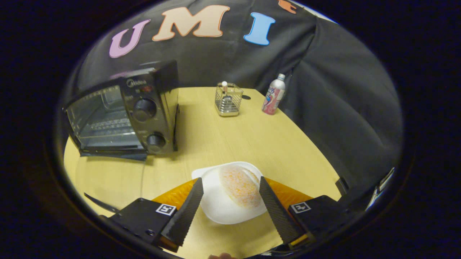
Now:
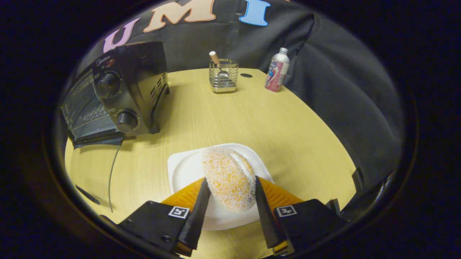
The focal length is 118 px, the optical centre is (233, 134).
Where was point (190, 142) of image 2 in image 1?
[206, 160]
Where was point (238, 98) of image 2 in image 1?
[240, 121]
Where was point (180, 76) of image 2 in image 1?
[186, 94]
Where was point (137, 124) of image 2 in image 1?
[164, 145]
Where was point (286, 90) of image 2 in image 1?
[280, 113]
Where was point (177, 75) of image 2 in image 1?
[183, 92]
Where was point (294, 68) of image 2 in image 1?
[289, 86]
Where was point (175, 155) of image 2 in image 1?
[196, 171]
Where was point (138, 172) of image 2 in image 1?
[161, 184]
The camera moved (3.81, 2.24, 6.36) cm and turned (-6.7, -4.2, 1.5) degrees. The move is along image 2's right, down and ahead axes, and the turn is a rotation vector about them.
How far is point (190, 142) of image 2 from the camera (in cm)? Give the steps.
Same point in image 1: (206, 160)
Lens distortion: too large to triangulate
Estimated depth ≈ 20.4 cm
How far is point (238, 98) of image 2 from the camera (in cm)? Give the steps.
Same point in image 1: (240, 121)
Lens distortion: too large to triangulate
Estimated depth ≈ 31.6 cm
